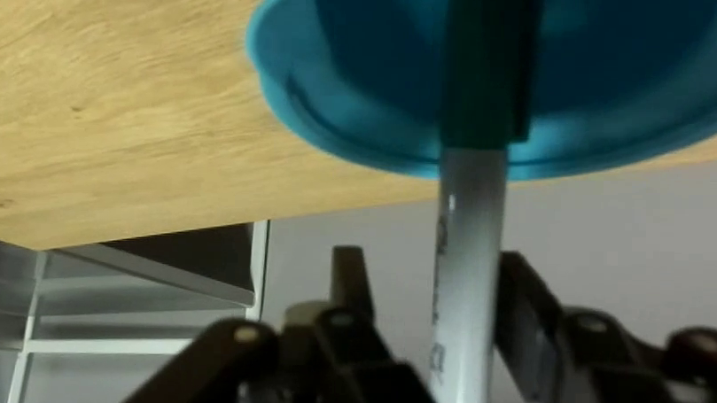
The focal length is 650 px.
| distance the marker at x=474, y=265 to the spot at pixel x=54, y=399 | 124 cm |
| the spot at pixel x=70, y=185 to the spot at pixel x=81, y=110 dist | 12 cm |
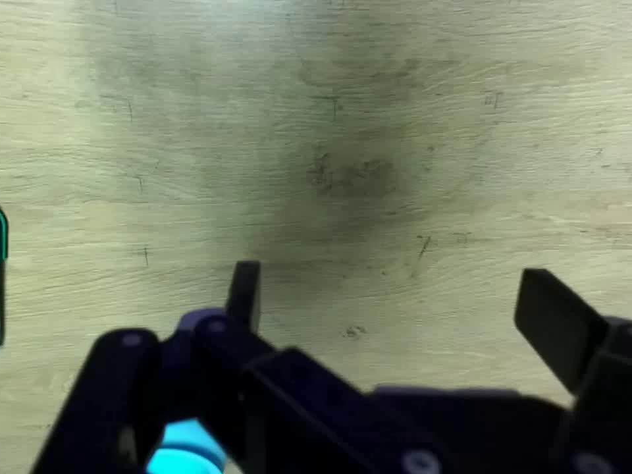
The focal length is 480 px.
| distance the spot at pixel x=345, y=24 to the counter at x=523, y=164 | 18 cm |
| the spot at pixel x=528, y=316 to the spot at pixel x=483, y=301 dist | 32 cm |
